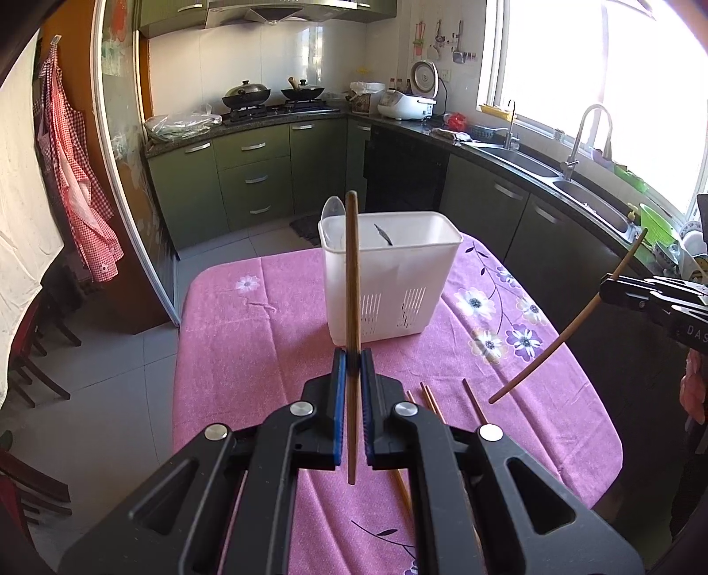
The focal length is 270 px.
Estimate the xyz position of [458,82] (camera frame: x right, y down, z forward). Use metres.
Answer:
(0.676, -1.317, 1.254)

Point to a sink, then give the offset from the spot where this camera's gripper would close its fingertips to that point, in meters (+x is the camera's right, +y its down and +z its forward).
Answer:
(522, 159), offset (0.850, -0.680, 0.913)

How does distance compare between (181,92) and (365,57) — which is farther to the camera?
(365,57)

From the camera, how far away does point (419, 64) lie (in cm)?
120.1

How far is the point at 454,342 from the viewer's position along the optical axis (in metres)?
0.362

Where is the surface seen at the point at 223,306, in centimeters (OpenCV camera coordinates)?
(-20.0, 2.6, 39.4)

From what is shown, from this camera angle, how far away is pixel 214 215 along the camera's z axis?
1543 millimetres

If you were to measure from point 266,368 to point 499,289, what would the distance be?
1.338ft

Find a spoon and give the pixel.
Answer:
(333,208)

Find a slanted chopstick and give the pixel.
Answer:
[564,334]

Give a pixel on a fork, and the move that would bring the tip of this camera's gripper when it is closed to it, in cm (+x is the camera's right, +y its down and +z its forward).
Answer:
[383,235], offset (3.6, -9.6, 16.8)

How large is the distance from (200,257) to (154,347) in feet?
2.414

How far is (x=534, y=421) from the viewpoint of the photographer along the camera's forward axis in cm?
26.6

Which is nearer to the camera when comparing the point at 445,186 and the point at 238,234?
the point at 445,186

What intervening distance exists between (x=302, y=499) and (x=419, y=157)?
1.305 meters

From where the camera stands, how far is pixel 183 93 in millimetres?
1253

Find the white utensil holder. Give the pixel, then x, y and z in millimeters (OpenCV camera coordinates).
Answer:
[390, 274], at (39, -15, 272)

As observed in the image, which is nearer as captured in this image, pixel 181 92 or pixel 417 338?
pixel 417 338

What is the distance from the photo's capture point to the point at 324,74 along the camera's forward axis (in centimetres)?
167.6

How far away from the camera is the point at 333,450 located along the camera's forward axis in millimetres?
68

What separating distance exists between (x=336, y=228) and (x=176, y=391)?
11.39 inches

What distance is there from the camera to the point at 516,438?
9.94 inches

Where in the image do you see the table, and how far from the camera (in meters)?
(248, 336), 0.356 meters
